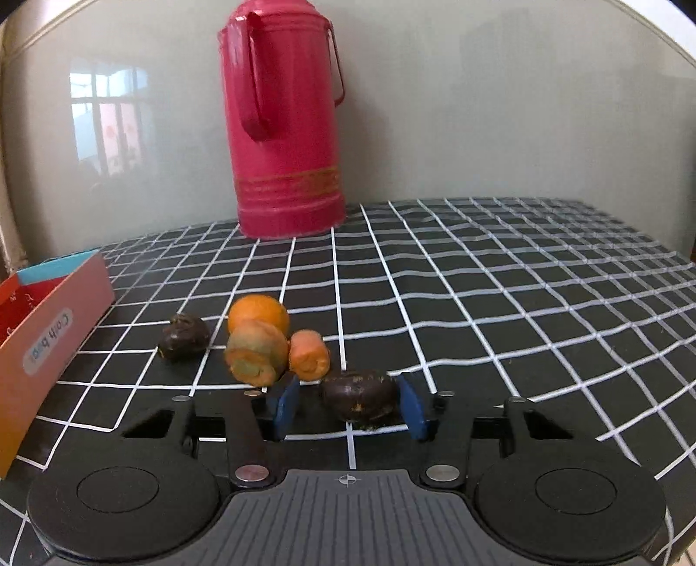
Let me check the distance from the tall red thermos jug at column 285, row 126 to the dark brown fruit at column 360, row 397. 0.309m
Can you measure the point at column 506, row 225 to the black checked tablecloth at column 522, row 305? 0.207m
What is the range offset of the tall red thermos jug at column 285, row 126 behind the black checked tablecloth at column 522, row 305? 0.094m
depth of the point at column 466, row 390 0.161m
depth of the dark brown fruit at column 360, row 397 0.134m
